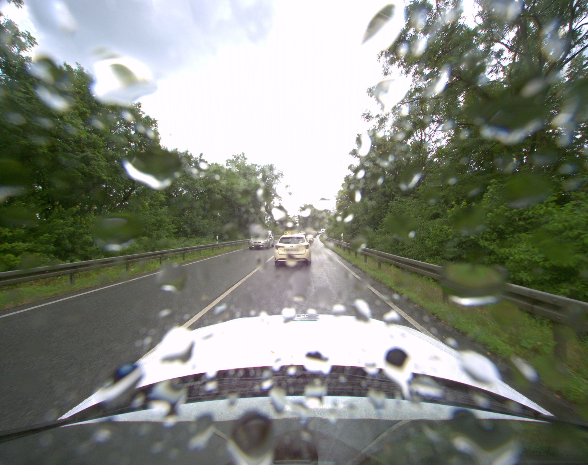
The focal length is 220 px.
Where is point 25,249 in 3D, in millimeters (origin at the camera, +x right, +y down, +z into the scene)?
(-9686, 628, 7803)

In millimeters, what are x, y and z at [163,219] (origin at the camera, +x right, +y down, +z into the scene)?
(-10801, -888, 17624)

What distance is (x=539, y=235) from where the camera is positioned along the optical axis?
4.32m

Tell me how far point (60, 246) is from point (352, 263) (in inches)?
505

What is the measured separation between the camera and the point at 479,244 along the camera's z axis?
18.2 feet

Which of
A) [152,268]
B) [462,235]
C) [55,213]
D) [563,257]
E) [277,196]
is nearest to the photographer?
[563,257]

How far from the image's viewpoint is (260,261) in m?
11.7

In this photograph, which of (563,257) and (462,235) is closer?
(563,257)

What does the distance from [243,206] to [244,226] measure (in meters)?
4.64

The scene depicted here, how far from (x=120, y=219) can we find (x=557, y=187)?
64.6 ft

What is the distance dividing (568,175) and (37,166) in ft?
73.5

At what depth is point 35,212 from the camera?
8.47 meters

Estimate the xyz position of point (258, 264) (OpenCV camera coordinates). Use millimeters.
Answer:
(-1917, 1574, 10499)

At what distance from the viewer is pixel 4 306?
15.5 feet

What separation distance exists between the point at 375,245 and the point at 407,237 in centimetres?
455

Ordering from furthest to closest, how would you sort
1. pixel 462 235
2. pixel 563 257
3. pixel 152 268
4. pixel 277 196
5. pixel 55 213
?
pixel 277 196 → pixel 55 213 → pixel 152 268 → pixel 462 235 → pixel 563 257

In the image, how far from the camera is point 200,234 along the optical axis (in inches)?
798

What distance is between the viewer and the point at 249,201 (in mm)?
33324

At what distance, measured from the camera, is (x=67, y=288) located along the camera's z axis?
6253 mm

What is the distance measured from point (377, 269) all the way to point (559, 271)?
4525 millimetres

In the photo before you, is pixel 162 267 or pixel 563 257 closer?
pixel 563 257

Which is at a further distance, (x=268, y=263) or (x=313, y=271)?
(x=268, y=263)

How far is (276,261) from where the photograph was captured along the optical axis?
32.2ft
